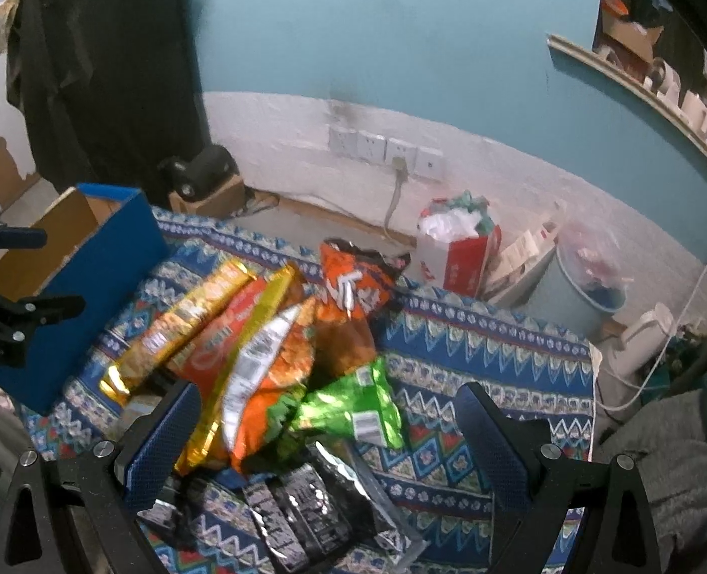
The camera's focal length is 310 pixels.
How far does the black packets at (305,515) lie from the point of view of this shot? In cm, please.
about 20.1 cm
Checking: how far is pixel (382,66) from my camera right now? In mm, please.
about 624 mm
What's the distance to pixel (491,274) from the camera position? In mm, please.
about 787 mm
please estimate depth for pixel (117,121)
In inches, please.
about 23.7 in
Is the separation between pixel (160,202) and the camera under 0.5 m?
no
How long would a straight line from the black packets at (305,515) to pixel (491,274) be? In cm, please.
about 75.0 cm
